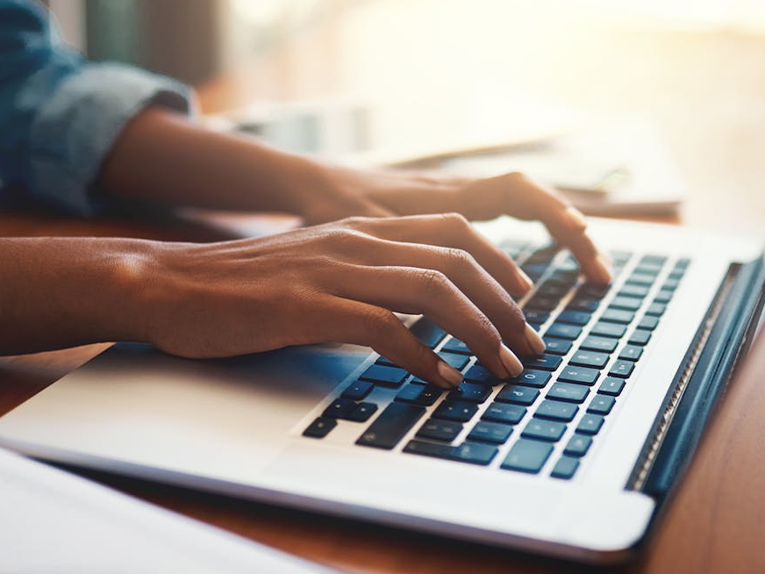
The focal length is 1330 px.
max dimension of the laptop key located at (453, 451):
3.4 centimetres
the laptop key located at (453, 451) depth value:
50.1 centimetres
